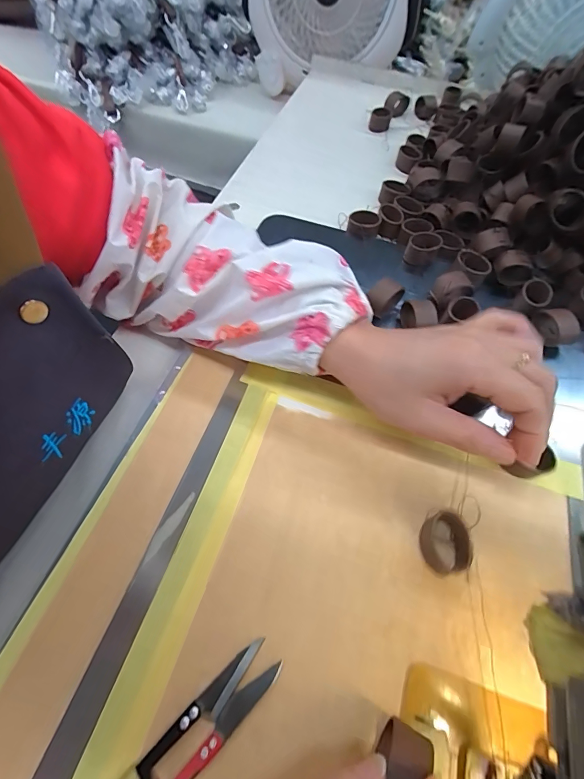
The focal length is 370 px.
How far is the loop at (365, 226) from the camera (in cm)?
36.3
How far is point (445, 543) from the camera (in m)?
0.200
